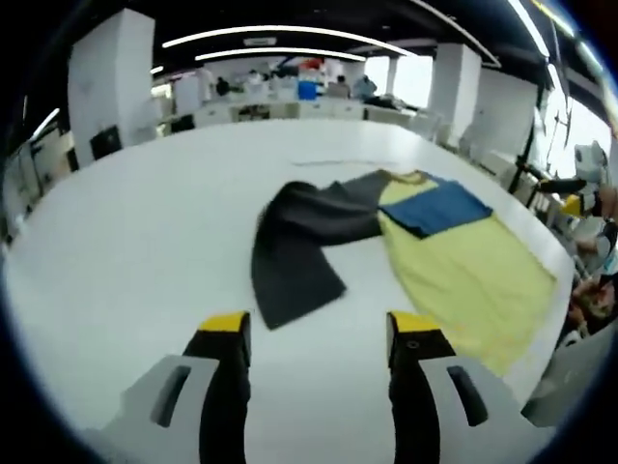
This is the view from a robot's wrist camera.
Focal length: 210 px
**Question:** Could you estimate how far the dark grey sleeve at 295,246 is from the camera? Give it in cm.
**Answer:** 23.8 cm

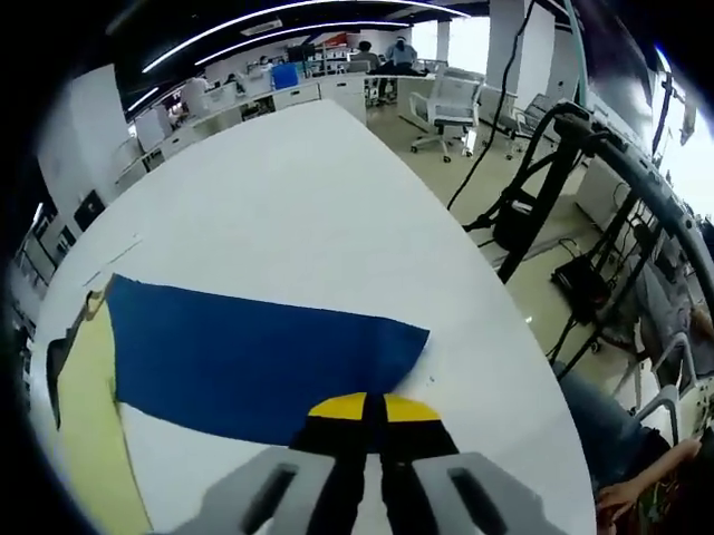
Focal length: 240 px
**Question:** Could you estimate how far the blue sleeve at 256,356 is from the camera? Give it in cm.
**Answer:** 13.2 cm

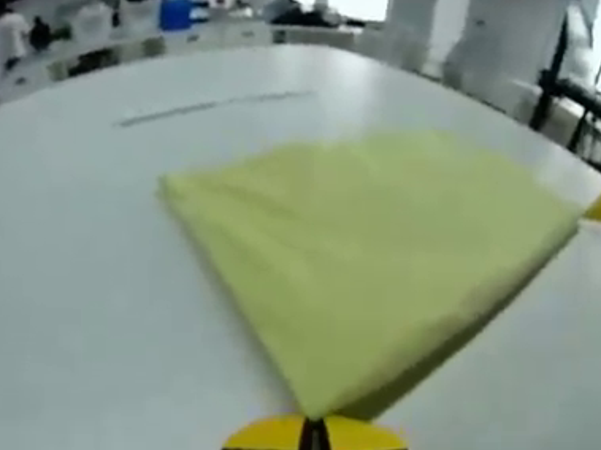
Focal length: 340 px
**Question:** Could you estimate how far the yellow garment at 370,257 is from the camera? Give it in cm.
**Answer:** 18.9 cm

